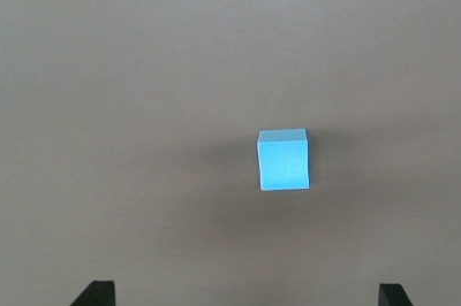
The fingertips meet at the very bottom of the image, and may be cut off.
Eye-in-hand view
Counting only the direction the gripper points, the blue block is ahead of the jaw tips by 14 in.
Relative to the end effector, the blue block falls on the right.
